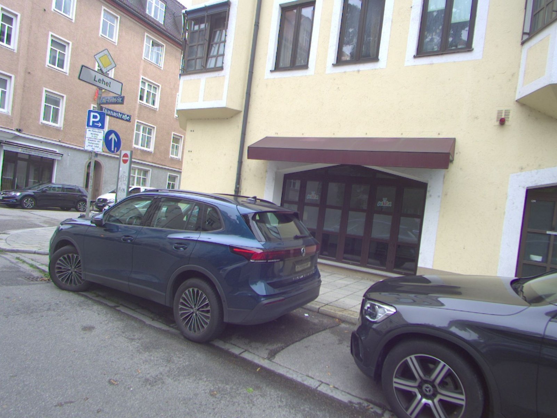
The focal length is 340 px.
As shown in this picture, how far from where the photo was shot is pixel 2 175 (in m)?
20.4

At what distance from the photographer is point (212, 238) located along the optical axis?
3.90 meters

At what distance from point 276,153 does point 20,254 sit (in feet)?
19.8

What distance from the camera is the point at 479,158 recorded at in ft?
23.2

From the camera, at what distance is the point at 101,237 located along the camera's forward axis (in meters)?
4.74

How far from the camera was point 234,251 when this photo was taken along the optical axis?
12.1ft

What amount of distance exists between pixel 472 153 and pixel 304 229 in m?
4.78

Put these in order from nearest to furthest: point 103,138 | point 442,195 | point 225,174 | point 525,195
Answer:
1. point 525,195
2. point 442,195
3. point 103,138
4. point 225,174

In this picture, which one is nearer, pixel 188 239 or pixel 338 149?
pixel 188 239

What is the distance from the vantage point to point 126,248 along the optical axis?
4433 millimetres

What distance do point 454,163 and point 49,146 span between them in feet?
78.4

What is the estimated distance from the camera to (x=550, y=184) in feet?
21.3

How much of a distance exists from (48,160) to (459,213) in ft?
81.5

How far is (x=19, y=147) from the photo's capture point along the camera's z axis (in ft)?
68.0

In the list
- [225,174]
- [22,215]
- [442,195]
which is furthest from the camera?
[22,215]

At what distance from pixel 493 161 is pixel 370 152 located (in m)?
2.45

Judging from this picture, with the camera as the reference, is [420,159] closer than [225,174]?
Yes

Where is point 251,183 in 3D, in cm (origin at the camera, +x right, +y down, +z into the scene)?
(-78, -71, 997)

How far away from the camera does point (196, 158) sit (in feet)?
36.6

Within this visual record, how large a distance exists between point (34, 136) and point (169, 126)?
1074cm

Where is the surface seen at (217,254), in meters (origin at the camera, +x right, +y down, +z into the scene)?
(-0.66, 0.48, 3.73)

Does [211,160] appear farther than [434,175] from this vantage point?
Yes

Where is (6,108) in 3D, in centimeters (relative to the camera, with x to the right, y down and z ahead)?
(-1542, -544, 1993)
